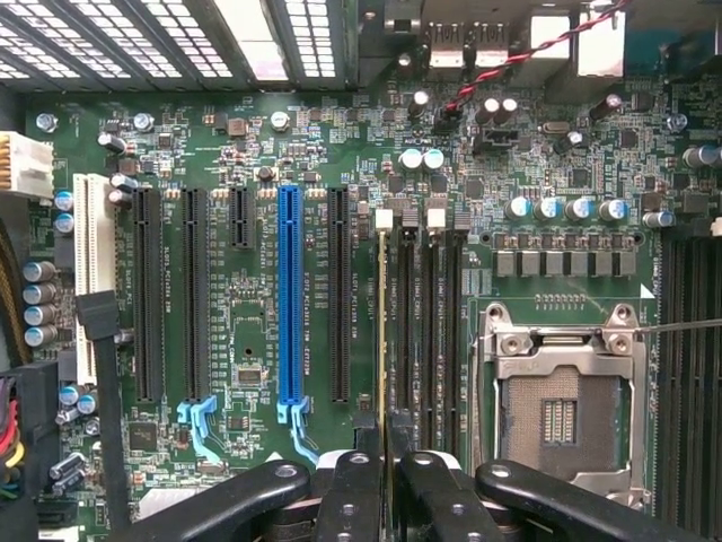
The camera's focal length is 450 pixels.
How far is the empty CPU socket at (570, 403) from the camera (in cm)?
20.1
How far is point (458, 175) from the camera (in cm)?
19.1
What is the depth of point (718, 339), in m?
0.191
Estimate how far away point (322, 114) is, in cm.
19.0
